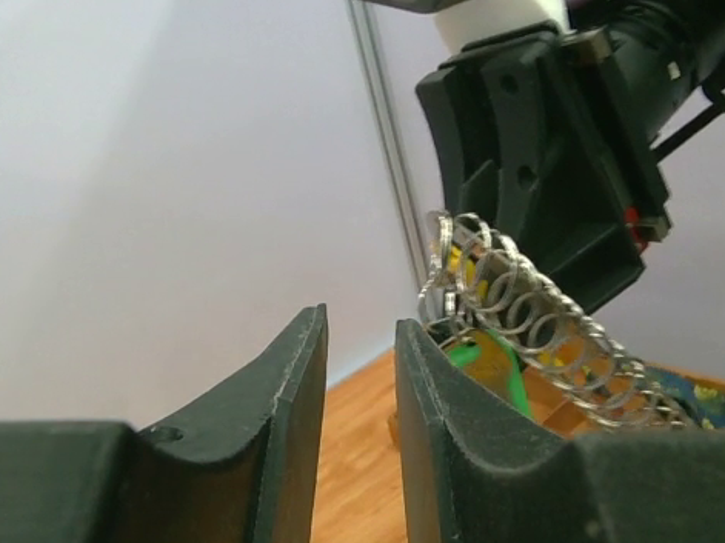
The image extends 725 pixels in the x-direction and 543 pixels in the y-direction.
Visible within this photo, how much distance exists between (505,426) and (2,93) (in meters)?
0.782

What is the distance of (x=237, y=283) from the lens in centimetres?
89.9

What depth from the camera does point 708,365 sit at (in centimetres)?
75.3

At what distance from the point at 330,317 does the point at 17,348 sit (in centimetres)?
46.0

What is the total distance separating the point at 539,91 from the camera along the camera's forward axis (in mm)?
201

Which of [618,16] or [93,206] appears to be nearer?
[618,16]

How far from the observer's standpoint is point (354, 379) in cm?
100.2

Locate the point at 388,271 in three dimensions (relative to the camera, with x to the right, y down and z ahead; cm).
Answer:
(4.6, -0.1, 107.5)

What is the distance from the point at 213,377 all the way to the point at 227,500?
0.877 meters

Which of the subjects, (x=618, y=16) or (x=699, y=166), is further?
(x=699, y=166)

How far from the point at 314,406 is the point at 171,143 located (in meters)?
0.766

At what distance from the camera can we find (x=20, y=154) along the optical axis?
0.706 meters

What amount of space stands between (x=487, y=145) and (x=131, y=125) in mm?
658

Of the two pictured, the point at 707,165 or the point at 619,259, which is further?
the point at 707,165

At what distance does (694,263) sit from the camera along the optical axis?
716 mm

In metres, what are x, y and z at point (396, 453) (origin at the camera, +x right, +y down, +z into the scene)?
(0.044, 0.237, 0.796)

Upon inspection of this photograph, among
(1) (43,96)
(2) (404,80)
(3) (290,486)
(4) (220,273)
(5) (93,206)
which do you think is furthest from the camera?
(2) (404,80)

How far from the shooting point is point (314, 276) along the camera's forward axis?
982 millimetres

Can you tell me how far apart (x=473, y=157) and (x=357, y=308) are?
31.94 inches

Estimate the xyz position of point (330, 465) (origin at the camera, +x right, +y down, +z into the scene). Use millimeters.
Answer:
(-43, 257, 807)

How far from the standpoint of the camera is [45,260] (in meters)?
0.737

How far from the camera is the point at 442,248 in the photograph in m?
0.166

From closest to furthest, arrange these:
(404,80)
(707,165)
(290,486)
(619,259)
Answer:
1. (290,486)
2. (619,259)
3. (707,165)
4. (404,80)
